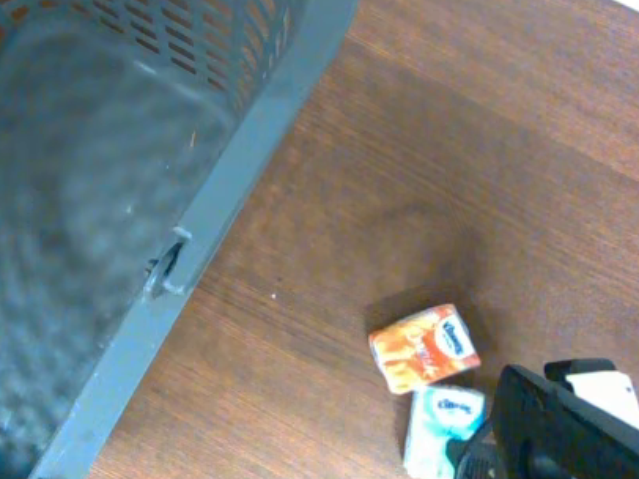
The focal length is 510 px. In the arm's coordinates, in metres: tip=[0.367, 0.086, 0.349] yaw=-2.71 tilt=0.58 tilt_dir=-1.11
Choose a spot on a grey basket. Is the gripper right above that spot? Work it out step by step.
Grey basket: at (25, 92)
Where the gripper would land: (250, 307)
Error right in the picture ~ -0.201 m
Error up in the picture ~ 0.187 m
Picture right, in the arm's axes = (cos(yaw), sin(yaw)) = (cos(-2.71), sin(-2.71)) = (-0.908, -0.418)
Picture up, in the arm's axes = (-sin(yaw), cos(yaw)) = (0.418, -0.908)
Move = error right * picture right + error up * picture up = -0.201 * (-0.908, -0.418) + 0.187 * (0.418, -0.908) = (0.261, -0.086) m
Target = tip + move = (0.367, 0.086) + (0.261, -0.086) = (0.628, 0.000) m
Length of the move = sqrt(0.261**2 + (-0.086)**2) = 0.275 m
Lined up (within 0.02 m)? 0.275 >= 0.02, so no
